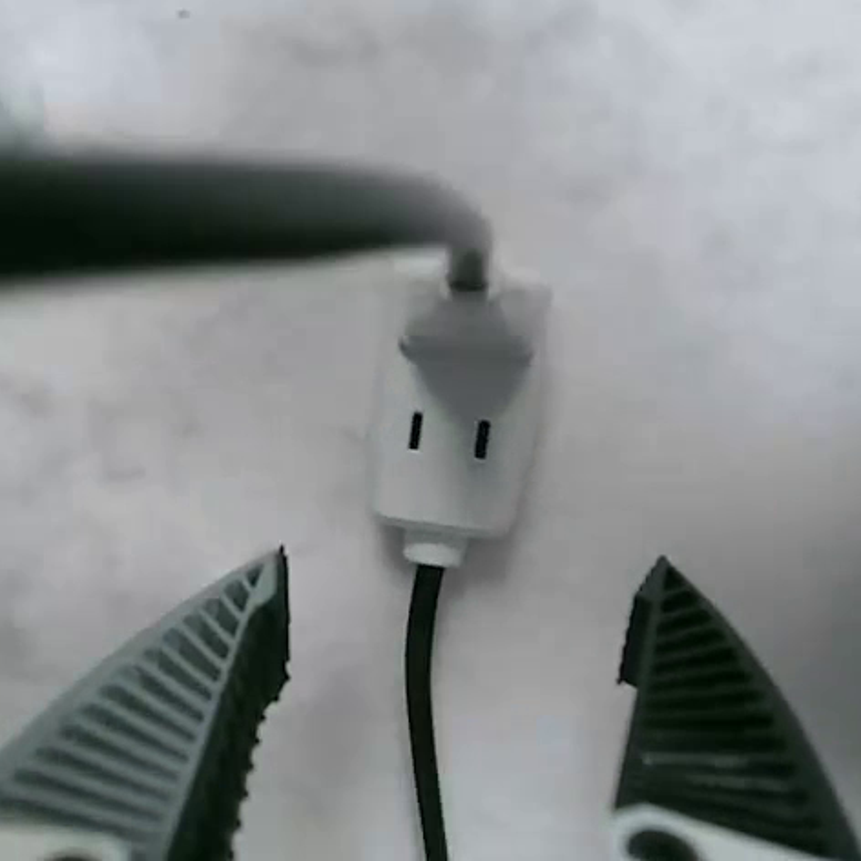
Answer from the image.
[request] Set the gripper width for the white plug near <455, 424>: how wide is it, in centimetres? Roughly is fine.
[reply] Maybe 3 centimetres.
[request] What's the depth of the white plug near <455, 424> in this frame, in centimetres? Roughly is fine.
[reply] 16 centimetres or so.
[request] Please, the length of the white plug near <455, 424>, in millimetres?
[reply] 54 millimetres.
